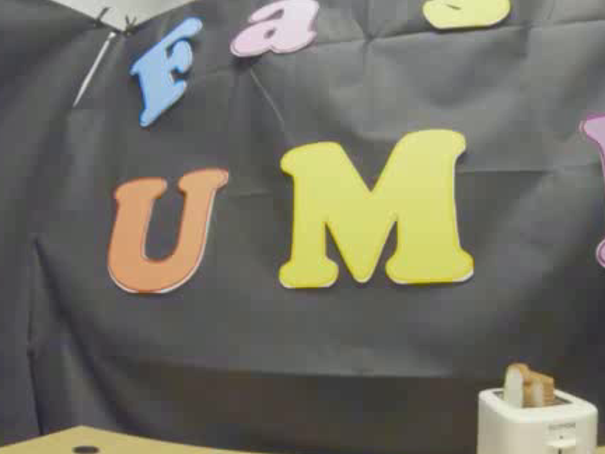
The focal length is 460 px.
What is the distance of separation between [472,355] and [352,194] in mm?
407

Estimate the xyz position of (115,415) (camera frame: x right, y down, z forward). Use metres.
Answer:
(-0.509, 0.504, 1.028)

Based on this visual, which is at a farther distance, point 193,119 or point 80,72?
point 80,72

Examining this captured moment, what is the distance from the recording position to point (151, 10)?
1.624 metres

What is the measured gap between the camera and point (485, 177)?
2.533ft

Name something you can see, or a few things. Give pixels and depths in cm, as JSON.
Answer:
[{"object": "toaster", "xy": [537, 446], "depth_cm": 40.3}]

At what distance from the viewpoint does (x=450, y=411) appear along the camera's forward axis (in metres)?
0.694

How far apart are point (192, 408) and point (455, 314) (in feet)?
1.988

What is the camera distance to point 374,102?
93.8 cm

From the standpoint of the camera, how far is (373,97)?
94.6 cm

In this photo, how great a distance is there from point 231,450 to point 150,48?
4.704 ft

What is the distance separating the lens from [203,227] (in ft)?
3.357

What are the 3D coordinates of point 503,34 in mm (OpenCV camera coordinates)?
(399, -506, 873)

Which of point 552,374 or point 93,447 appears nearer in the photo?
point 552,374

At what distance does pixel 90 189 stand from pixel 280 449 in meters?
1.002

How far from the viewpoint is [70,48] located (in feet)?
5.015

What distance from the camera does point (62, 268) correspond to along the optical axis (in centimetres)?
119.0

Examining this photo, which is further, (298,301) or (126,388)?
(126,388)
